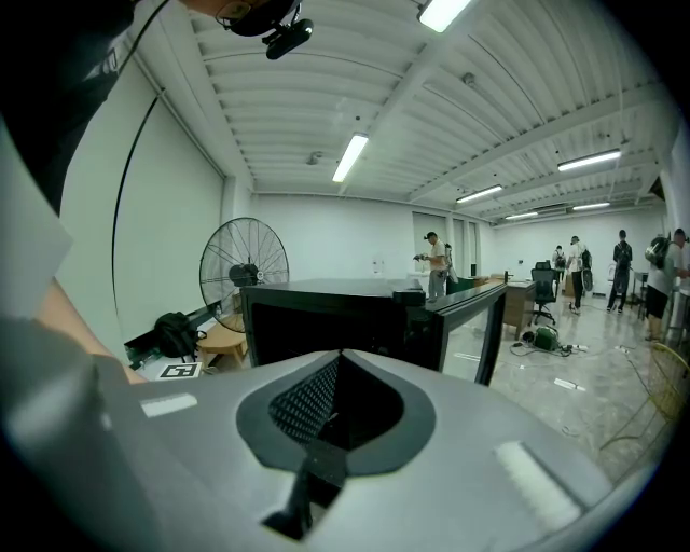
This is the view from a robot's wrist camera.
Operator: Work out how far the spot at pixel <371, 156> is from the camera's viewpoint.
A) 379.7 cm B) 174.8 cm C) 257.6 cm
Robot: C
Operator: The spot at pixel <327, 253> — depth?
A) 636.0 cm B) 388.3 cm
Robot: B
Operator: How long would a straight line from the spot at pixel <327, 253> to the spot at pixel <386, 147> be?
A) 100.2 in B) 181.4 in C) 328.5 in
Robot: A
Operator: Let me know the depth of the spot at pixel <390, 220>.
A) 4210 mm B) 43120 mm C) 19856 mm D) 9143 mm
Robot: A
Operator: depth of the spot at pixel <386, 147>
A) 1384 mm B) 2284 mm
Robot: B
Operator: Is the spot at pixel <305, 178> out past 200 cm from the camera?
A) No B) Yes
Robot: B
